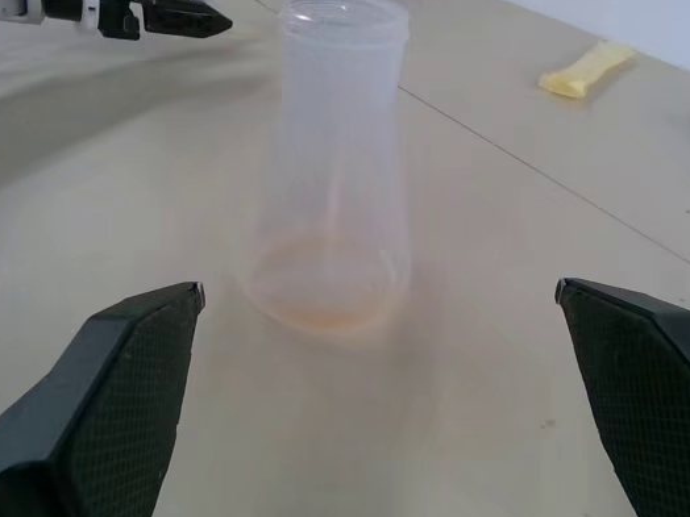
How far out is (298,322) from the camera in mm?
249

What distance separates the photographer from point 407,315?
261 millimetres

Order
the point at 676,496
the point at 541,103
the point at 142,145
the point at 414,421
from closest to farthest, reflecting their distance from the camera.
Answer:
the point at 676,496 → the point at 414,421 → the point at 142,145 → the point at 541,103

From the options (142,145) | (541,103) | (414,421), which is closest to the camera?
(414,421)

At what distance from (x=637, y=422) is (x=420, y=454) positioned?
0.457ft

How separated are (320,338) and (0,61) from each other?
15.12 inches

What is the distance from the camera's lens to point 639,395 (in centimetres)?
7.3

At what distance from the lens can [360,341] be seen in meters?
0.244

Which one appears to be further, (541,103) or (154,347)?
(541,103)

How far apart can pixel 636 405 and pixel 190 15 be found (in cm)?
45.5

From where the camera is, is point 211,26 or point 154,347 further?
point 211,26

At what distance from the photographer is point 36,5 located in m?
0.389

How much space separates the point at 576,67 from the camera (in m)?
0.557

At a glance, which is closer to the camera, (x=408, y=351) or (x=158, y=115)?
(x=408, y=351)

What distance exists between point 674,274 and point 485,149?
0.166 metres

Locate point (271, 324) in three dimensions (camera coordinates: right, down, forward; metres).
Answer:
(-0.034, 0.031, 0.246)

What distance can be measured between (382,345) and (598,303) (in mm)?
163

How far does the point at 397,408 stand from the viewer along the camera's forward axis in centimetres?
21.7

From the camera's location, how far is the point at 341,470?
0.633 feet

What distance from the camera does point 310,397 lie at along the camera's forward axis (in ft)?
0.712

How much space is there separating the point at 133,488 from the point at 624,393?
0.072 metres

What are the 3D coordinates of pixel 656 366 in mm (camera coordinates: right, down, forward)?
(43, 15, 70)

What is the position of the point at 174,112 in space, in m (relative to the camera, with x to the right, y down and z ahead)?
(-0.129, -0.110, 0.397)
